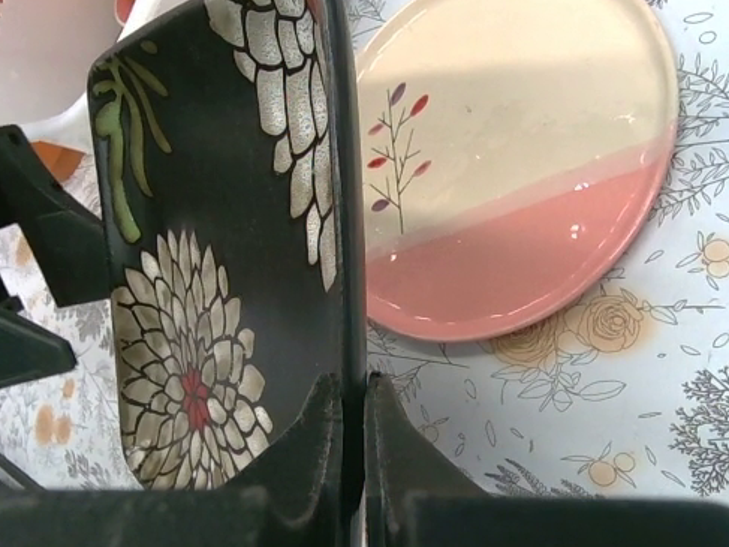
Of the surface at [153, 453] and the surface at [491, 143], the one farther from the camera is the surface at [491, 143].
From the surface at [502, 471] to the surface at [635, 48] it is 207 mm.
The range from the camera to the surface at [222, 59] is 176 mm.
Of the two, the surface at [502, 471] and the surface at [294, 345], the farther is the surface at [502, 471].
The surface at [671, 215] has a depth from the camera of 259 mm.
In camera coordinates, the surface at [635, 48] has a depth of 273 mm.
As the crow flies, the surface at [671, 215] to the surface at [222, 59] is 198 mm.
